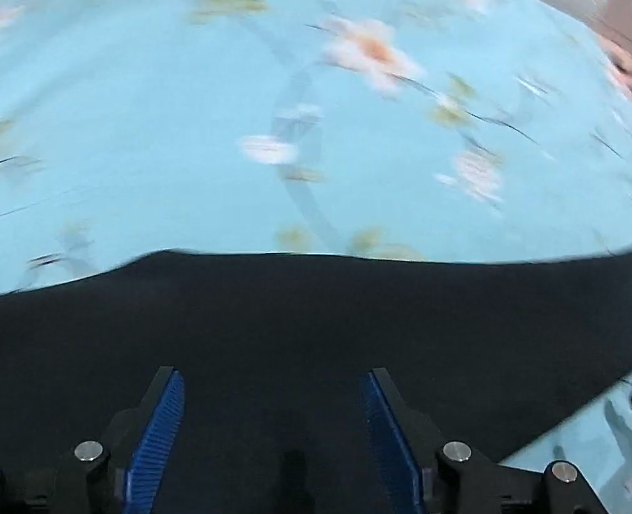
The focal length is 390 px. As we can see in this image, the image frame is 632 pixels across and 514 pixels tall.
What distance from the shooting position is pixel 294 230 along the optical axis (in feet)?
0.809

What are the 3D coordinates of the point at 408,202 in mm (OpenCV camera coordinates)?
(70, -41, 284)

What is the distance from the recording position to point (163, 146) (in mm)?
246

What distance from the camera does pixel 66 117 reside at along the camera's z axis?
231mm

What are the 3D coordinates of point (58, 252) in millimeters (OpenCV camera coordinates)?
(-158, -5, 201)

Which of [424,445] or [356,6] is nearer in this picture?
[424,445]

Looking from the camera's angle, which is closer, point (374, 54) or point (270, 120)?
point (270, 120)

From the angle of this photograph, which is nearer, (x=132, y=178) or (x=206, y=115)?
(x=132, y=178)

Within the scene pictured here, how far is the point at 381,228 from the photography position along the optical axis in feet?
0.872

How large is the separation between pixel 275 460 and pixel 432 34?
44.3cm

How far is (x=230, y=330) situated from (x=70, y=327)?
0.088m

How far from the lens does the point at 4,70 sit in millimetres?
220

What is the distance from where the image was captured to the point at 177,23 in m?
0.276

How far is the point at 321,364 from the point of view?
198 mm

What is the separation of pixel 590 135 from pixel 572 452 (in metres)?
0.378

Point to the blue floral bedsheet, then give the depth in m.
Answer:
[154, 103], 0.254 m

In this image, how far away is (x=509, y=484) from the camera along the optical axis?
0.221 ft

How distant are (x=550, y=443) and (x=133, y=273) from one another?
1.004ft
